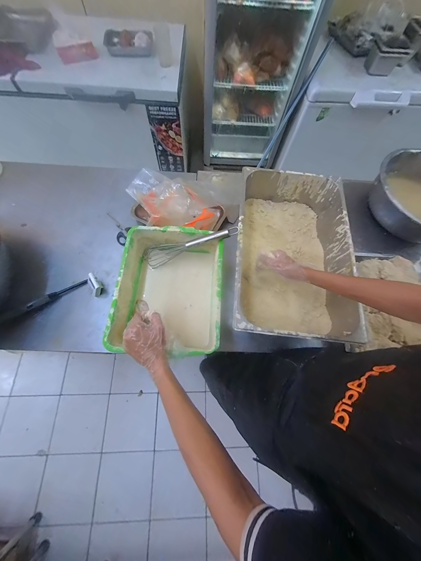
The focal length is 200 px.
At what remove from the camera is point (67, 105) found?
100.1 centimetres

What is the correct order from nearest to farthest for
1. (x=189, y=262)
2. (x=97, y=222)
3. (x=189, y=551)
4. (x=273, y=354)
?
(x=273, y=354) → (x=189, y=262) → (x=97, y=222) → (x=189, y=551)

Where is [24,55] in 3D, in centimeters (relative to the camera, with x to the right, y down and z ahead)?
(-87.3, -105.7, 92.5)

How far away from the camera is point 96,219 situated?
695 millimetres

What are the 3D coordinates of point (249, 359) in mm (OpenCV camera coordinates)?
(114, 233, 583)

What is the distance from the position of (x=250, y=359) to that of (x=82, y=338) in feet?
1.633

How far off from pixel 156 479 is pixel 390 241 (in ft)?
5.315

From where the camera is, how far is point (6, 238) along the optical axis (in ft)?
2.136

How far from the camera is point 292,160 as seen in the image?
130.2 cm

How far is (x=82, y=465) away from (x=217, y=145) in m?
2.168

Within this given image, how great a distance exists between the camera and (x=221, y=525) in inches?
8.68

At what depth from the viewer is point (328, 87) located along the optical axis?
970 millimetres

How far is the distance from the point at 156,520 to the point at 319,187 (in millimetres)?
1681

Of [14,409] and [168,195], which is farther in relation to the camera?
[14,409]

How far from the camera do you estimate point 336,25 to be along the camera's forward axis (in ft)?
3.338

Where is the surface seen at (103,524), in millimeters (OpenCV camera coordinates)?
(-507, 1153, 931)

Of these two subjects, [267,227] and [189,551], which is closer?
[267,227]

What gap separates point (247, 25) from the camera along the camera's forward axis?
0.917 m

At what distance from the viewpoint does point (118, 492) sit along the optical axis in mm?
1062

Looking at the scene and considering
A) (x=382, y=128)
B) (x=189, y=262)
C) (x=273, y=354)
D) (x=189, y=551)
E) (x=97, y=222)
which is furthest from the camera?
(x=382, y=128)

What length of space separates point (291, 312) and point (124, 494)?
1.360m

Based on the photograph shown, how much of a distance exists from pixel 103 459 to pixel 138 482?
24.8 centimetres

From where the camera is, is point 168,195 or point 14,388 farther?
point 14,388
